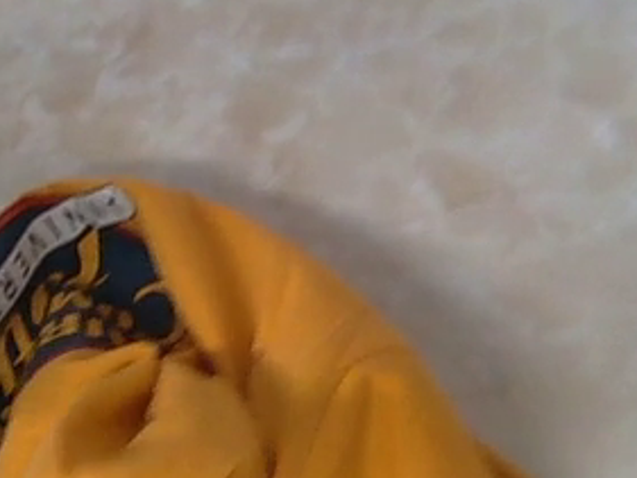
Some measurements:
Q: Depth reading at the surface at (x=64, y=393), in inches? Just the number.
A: 11.9
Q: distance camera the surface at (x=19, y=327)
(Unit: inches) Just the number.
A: 14.6
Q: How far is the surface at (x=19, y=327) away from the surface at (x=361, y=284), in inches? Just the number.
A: 6.0
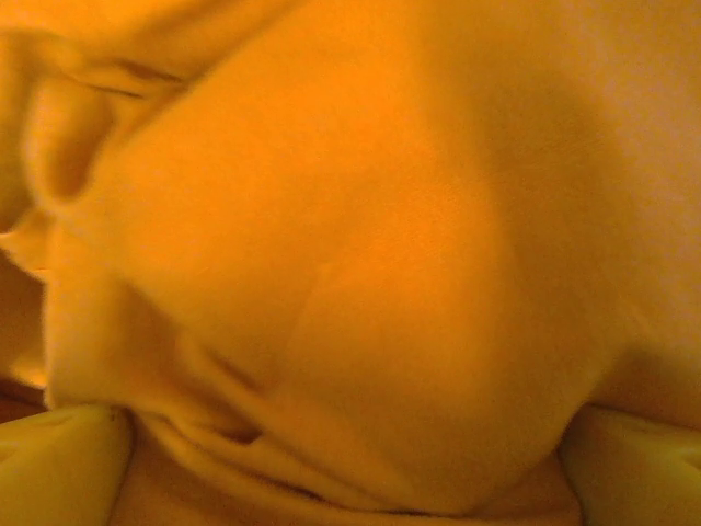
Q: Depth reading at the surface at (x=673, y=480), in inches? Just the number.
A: 2.6
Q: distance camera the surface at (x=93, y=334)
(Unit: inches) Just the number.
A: 3.3
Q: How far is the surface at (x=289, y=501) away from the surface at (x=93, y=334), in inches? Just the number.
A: 1.9
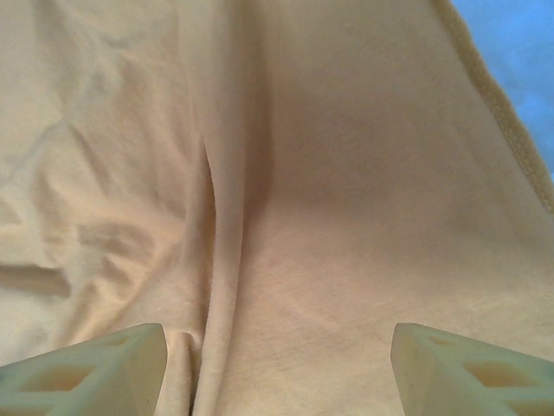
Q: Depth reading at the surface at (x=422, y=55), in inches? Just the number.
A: 5.2
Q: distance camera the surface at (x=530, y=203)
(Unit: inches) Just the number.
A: 5.0
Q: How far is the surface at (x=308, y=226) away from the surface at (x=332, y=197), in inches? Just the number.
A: 0.6
